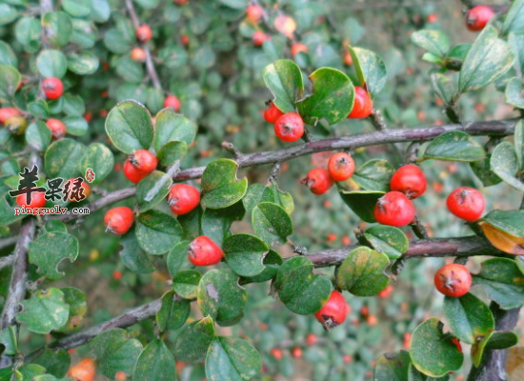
**Between the red fruit on stem near [394, 210] and the green leaf near [485, 61], what's the distance? A rough figure will do. Reply in plain English.**
Estimated: 4 cm.

**Please report the distance between the lens and the green leaf near [485, 61]. A rough figure will do. Reply in plain English.**
11 cm, roughly.

**Distance of the red fruit on stem near [394, 210] from the lens? A rough figure will do. Reply in plain English.**
The depth is 11 cm.

